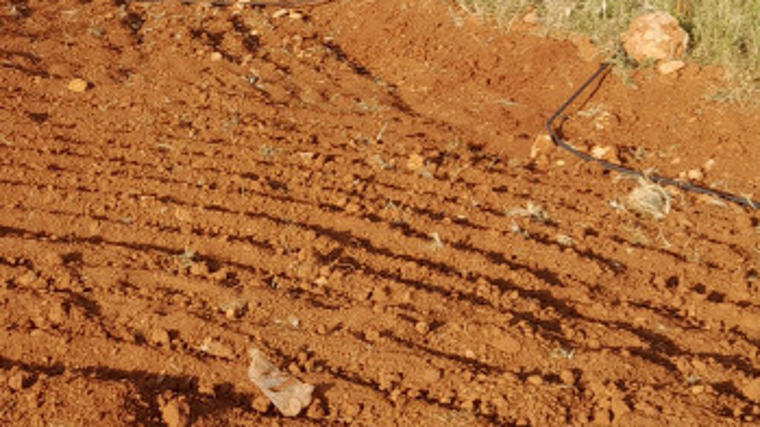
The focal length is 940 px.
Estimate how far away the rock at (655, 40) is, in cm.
499.2
